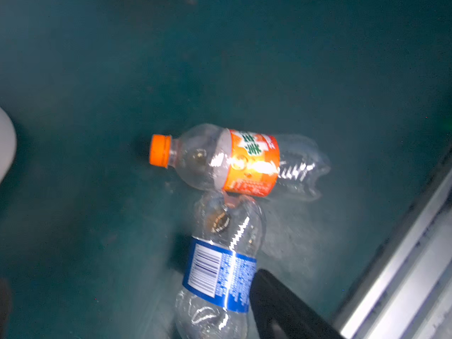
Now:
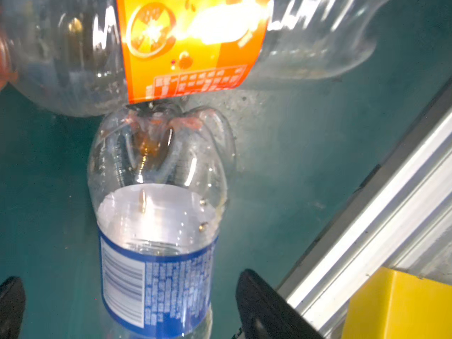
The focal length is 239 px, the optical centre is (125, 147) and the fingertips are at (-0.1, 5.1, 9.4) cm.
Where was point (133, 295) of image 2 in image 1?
[211, 273]
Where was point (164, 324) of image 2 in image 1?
[225, 297]
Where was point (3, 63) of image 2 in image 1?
[175, 160]
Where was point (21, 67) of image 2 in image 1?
[180, 163]
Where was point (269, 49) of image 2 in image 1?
[280, 182]
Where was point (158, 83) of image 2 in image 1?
[237, 181]
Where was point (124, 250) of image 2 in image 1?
[210, 245]
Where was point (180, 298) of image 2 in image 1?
[236, 282]
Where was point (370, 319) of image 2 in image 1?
out of view
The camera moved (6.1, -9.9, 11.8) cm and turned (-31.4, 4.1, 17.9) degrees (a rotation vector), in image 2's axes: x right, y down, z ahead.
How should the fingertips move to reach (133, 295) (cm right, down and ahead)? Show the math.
Same point in image 1: (211, 273)
Lens distortion: small
With the camera's turn undone = (211, 273) rotated by (31.4, -4.1, -17.9) degrees = (197, 107)
Parallax in y = 107 - 295 = -188 px
Pixels from centre = 107 - 147 = -40 px
Depth = (focal length * move down - pixels from centre * move ahead) / parallax = (239 * (-9.9) - (-40) * 11.8) / (-188) = (-2366.1 - (-472)) / (-188) = -1894.1 / (-188) = 10.1 cm
Right of the camera ~ 0.4 cm
Down from the camera ~ 5.8 cm
Offset = (right, down, depth) - fingertips = (0.4, 5.8, 10.1) - (-0.1, 5.1, 9.4) = (0.5, 0.7, 0.7) cm
Would the fingertips close on that exact spot? yes
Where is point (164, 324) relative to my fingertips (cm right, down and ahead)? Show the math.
Same point in image 1: (225, 297)
Lens distortion: small
With the camera's turn undone = (225, 297) rotated by (31.4, -4.1, -17.9) degrees = (210, 122)
Parallax in y = 122 - 324 = -202 px
Pixels from centre = 122 - 147 = -25 px
Depth = (focal length * move down - pixels from centre * move ahead) / parallax = (239 * (-9.9) - (-25) * 11.8) / (-202) = (-2366.1 - (-295)) / (-202) = -2071.1 / (-202) = 10.3 cm
Right of the camera ~ 1.7 cm
Down from the camera ~ 7.1 cm
Offset = (right, down, depth) - fingertips = (1.7, 7.1, 10.3) - (-0.1, 5.1, 9.4) = (1.8, 2.0, 0.9) cm
Would the fingertips close on that exact spot? no
